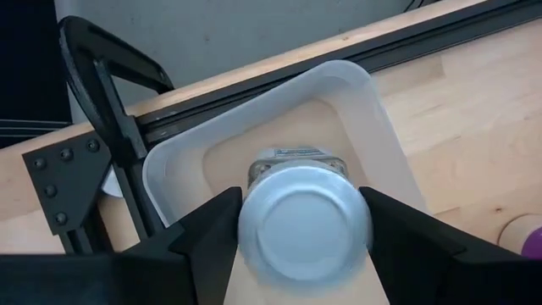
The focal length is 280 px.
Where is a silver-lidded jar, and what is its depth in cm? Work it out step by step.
Pixel: (306, 227)
Edge pixels: (240, 219), (369, 219)
Size in the image = 369 - 240 = 129 px
Actual size ≈ 4.2 cm
Depth = focal length · actual size / size in the image = 280 · 4.2 / 129 = 9.1 cm
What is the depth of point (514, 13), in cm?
17.0
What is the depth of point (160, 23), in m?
1.01
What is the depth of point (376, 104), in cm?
13.7
